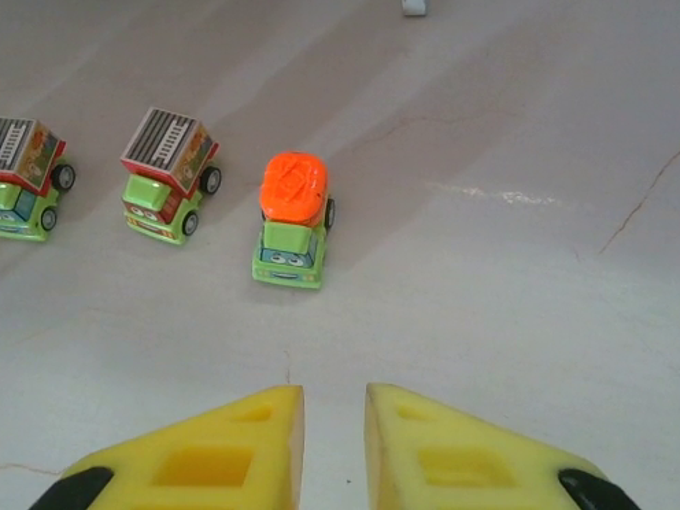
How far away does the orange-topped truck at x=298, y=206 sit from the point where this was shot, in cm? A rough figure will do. 21 centimetres.
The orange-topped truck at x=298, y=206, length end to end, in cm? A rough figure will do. 5 centimetres.
